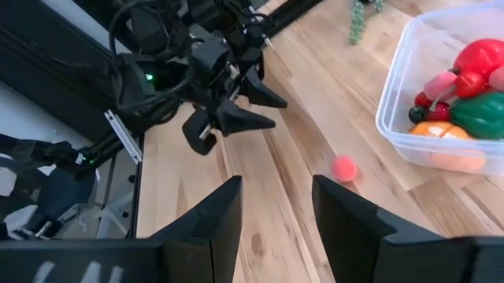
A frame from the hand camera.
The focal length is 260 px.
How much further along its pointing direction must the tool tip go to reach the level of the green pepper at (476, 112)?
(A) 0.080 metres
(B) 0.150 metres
(B)
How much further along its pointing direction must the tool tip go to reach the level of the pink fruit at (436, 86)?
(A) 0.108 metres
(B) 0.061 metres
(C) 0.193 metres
(C)
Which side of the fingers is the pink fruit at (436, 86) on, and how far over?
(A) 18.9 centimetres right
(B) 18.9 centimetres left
(A)
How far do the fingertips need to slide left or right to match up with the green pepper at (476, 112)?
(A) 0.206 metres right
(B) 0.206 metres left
(A)
